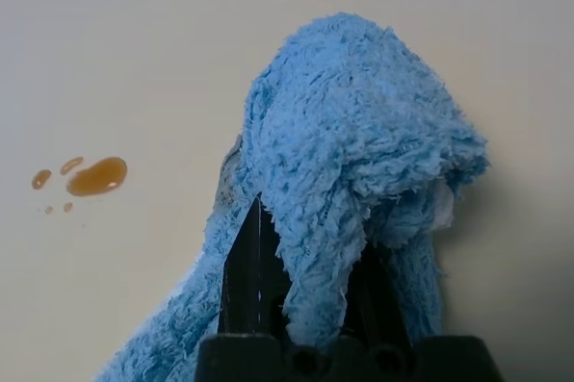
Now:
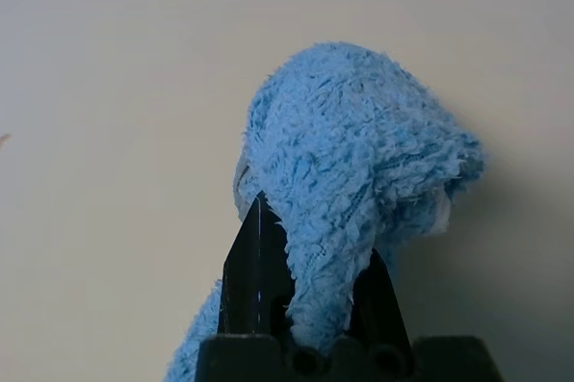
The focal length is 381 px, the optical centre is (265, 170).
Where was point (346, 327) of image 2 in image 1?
on the gripper
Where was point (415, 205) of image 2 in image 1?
on the gripper
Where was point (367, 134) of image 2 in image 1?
moved
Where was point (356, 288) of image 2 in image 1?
on the gripper
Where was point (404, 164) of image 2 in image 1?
moved
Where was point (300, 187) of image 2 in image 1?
moved
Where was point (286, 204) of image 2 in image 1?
moved
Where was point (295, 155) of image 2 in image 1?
moved
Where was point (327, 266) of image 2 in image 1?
moved
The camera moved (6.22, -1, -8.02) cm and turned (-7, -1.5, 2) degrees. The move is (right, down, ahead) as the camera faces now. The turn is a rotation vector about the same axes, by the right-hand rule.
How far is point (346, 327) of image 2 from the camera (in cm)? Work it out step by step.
Match in image 1: it moves with the camera, so can't triangulate
Depth by eye ≈ 7.8 cm
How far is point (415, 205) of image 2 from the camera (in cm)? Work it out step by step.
Match in image 1: it moves with the camera, so can't triangulate
Depth by eye ≈ 9.4 cm
